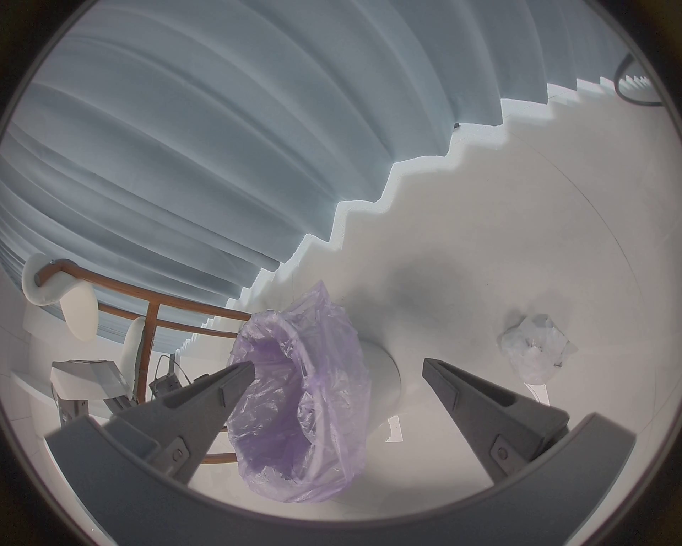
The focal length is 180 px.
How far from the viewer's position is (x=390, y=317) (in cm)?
37.0

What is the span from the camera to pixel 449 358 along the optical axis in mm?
272

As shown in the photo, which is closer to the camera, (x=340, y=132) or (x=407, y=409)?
(x=407, y=409)

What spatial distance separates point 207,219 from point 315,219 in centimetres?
30.7

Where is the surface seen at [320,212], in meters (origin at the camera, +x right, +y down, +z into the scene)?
(-0.055, -0.175, 0.510)

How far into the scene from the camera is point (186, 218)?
1.308ft

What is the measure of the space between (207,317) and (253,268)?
1.955 ft

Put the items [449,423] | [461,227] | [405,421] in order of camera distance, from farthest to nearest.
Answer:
[461,227]
[405,421]
[449,423]

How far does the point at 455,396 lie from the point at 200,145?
49.8 cm

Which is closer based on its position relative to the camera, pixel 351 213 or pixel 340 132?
pixel 340 132

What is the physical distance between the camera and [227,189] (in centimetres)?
43.1

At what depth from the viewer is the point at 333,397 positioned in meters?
0.119

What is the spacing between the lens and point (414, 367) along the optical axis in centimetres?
30.3

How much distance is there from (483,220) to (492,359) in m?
0.261

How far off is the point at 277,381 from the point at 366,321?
0.224m

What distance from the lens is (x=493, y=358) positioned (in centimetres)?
22.5

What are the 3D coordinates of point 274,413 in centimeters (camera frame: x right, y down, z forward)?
(-10.1, 21.5, 22.9)

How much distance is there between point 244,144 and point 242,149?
1.7 cm

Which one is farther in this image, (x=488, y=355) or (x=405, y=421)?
(x=405, y=421)

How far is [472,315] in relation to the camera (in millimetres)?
270

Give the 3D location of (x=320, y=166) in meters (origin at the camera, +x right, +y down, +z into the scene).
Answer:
(-0.049, -0.267, 0.417)

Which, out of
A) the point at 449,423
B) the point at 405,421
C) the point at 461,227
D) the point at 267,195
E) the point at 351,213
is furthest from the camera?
the point at 351,213

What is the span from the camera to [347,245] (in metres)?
0.522
